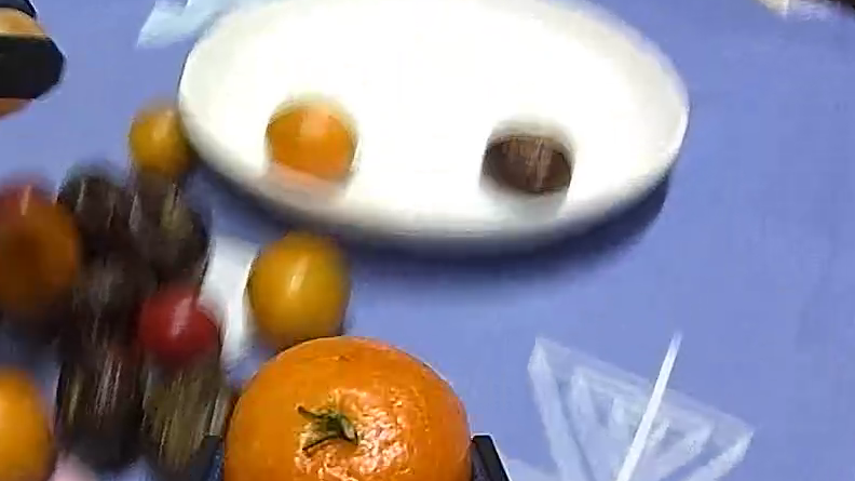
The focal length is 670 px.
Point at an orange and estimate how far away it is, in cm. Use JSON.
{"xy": [345, 461], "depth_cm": 10.1}
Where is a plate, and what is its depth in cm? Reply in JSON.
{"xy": [625, 89], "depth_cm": 33.4}
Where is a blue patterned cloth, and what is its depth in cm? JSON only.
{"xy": [830, 306], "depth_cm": 23.6}
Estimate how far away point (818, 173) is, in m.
0.30
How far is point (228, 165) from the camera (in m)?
0.26
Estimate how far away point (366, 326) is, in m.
0.25
